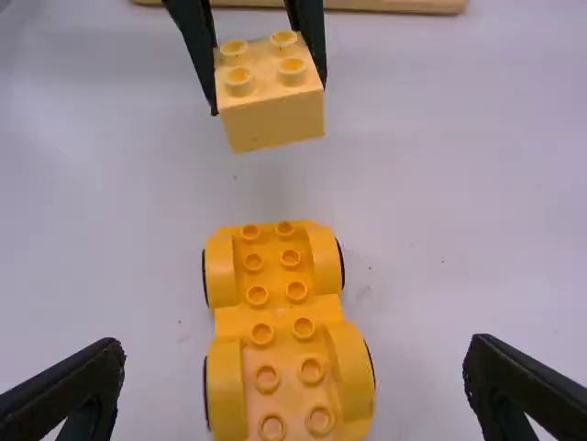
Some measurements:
**sideways and vertical correction to aim the gripper at the yellow brick at column 270, row 91 in centimetres? Leave out the unit. Count right and up as positive.**
-0.8, +6.2

**Forward gap along the tool axis between gripper tips and the yellow brick at column 270, row 91 in centimetres? Leave out the unit.**
4.3

